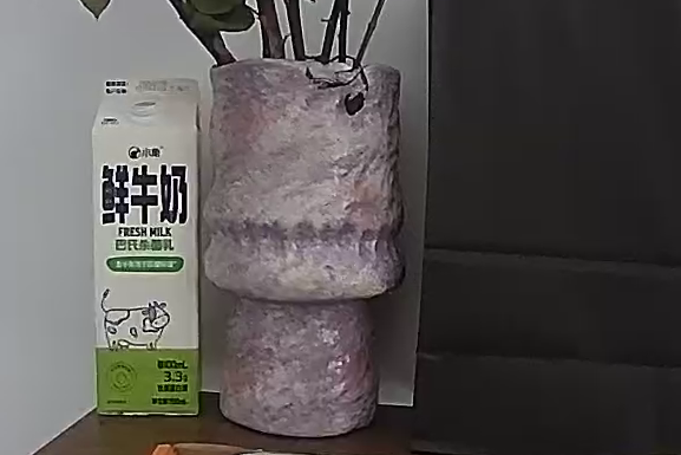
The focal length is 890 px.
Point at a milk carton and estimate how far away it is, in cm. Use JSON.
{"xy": [149, 121], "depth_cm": 59.2}
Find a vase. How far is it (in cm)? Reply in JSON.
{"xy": [306, 142], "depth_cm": 53.2}
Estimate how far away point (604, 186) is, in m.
0.500
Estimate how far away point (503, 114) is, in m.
0.514
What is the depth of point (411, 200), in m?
0.595
